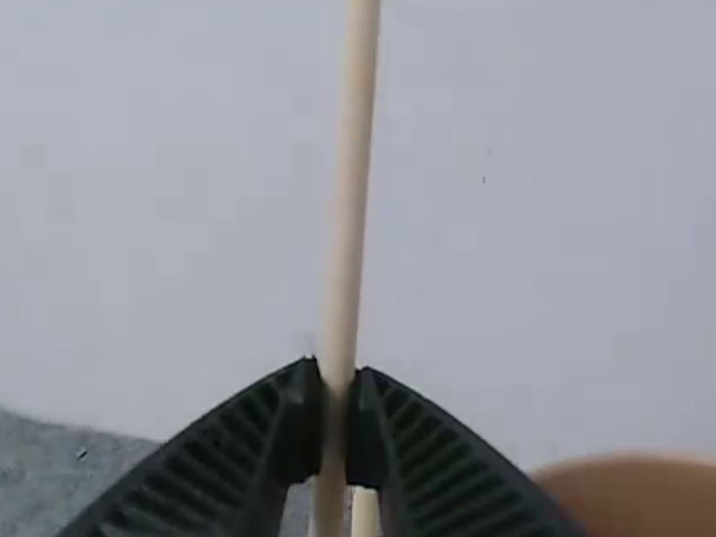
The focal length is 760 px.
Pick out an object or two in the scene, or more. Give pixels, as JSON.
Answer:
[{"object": "chopstick", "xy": [358, 73]}]

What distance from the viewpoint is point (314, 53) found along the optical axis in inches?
15.26

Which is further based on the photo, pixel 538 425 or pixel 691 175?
pixel 538 425

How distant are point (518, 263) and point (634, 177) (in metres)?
0.07

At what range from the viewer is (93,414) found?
1.959 feet

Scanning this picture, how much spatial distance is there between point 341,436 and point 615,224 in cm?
26.5

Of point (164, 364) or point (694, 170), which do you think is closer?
point (694, 170)

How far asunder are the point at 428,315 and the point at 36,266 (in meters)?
0.30

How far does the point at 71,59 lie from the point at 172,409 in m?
0.25

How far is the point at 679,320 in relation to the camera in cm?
36.3

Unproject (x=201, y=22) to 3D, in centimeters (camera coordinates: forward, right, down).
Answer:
(41.0, -8.5, -13.4)

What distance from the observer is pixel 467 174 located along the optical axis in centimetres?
37.8

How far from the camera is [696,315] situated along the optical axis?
358 millimetres

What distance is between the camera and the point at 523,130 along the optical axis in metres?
0.36

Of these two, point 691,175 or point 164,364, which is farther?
point 164,364

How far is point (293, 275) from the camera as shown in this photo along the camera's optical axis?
1.496ft

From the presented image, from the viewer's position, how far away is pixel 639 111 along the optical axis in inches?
12.97

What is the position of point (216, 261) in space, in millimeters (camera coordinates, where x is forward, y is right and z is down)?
(479, -88, -4)
